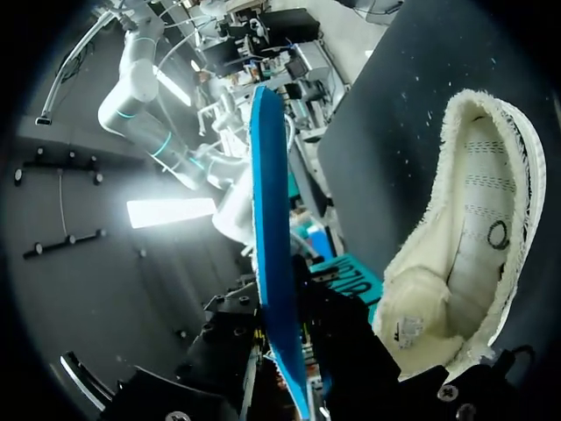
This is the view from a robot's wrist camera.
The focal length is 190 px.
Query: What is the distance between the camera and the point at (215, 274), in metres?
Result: Maybe 3.902 metres.
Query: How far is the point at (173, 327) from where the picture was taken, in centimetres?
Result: Its depth is about 207.9 centimetres.
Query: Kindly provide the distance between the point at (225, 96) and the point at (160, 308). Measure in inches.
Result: It comes to 112.5 inches.
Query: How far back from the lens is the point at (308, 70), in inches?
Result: 52.7 inches.
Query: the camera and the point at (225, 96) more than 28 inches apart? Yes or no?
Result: Yes.
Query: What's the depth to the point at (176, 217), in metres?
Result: About 2.377 metres.
